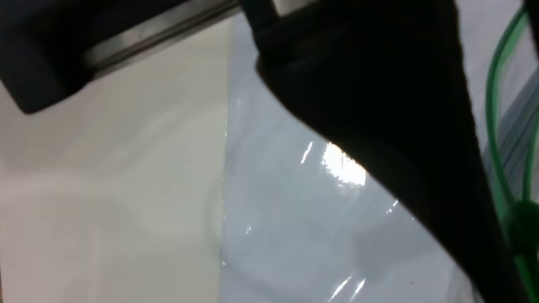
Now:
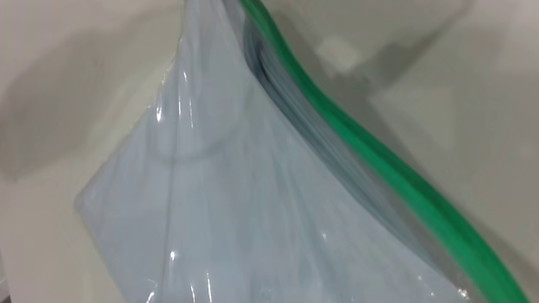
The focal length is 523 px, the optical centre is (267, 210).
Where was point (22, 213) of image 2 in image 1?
[39, 183]
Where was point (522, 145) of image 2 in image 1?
out of view
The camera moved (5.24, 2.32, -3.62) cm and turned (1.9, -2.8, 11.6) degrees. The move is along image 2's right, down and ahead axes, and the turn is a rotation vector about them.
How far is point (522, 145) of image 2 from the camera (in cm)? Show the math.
Match in image 1: out of view, so can't triangulate
Depth by eye ≈ 24.2 cm
